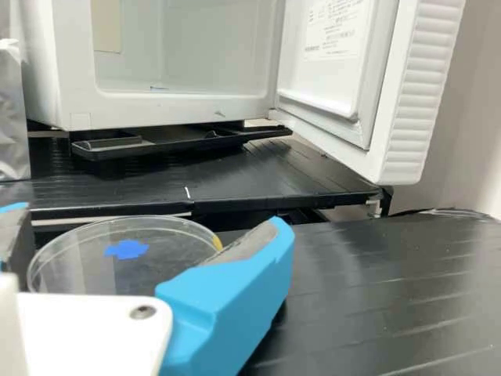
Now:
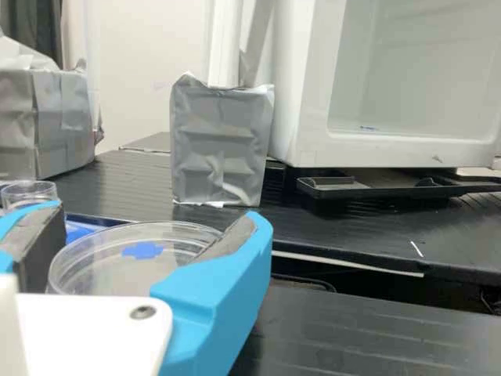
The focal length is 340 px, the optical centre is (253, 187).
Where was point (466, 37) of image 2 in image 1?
[240, 32]
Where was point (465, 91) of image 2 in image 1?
[245, 79]
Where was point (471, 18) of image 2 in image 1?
[241, 15]
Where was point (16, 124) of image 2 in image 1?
out of view
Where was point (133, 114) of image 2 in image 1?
out of view
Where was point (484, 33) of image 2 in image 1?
[251, 28]
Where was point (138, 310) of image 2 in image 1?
on the gripper
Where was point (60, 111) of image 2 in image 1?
out of view
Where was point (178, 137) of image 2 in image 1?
out of view
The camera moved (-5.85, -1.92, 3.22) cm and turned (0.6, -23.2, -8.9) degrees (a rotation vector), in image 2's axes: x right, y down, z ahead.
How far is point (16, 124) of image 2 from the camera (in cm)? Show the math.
Same point in image 1: out of view, so can't triangulate
Depth: about 34.1 cm
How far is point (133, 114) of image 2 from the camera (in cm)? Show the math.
Same point in image 1: out of view, so can't triangulate
Depth: about 118.1 cm
